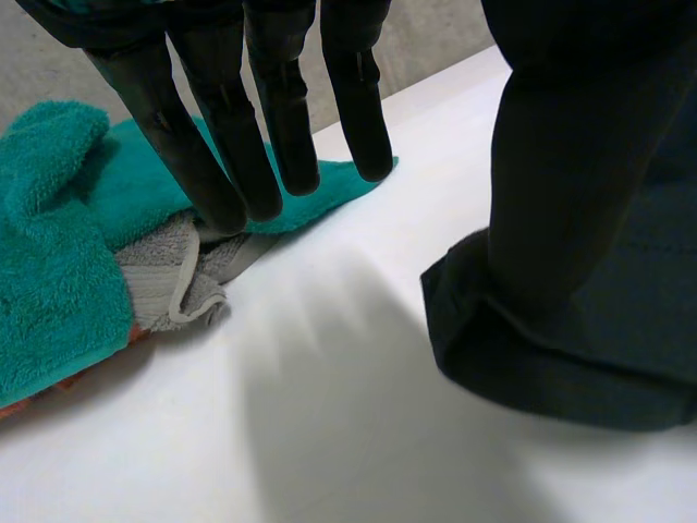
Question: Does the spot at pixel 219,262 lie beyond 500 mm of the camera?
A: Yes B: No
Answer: B

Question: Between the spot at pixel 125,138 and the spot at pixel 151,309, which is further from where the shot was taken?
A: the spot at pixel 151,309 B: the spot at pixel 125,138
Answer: B

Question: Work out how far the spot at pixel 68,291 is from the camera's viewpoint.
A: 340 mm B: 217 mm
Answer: B

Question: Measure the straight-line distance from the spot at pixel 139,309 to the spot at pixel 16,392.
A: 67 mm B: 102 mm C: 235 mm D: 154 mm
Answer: A

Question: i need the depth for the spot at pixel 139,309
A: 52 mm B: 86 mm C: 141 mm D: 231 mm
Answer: D

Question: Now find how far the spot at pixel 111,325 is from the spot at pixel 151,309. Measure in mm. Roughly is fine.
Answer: 21 mm

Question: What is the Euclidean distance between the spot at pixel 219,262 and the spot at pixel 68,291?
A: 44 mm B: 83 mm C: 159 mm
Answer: B

